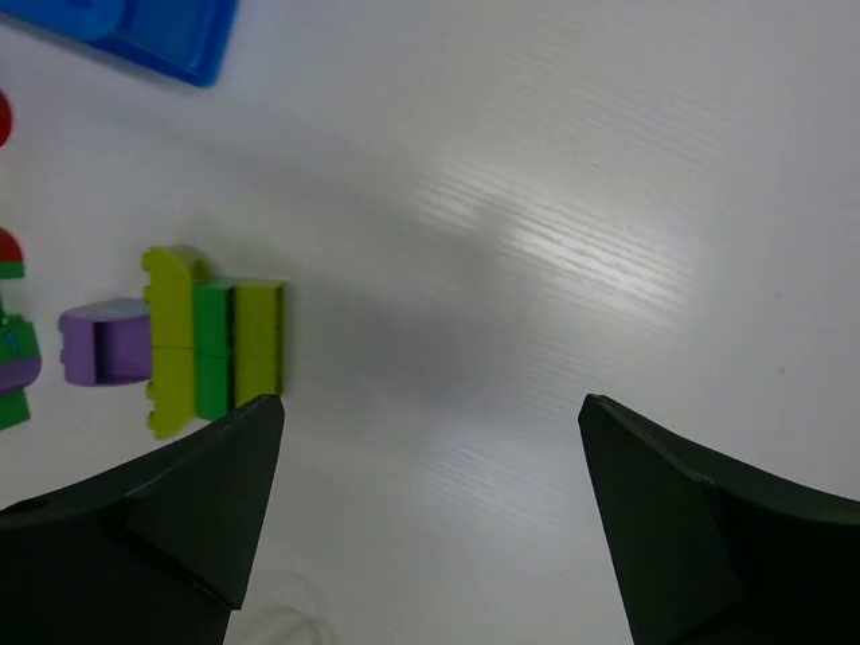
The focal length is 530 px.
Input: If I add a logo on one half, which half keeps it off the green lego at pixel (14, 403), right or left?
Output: Right.
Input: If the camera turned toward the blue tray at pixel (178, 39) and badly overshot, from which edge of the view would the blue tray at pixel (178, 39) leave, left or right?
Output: Right.
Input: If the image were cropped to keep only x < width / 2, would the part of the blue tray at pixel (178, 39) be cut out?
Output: No.
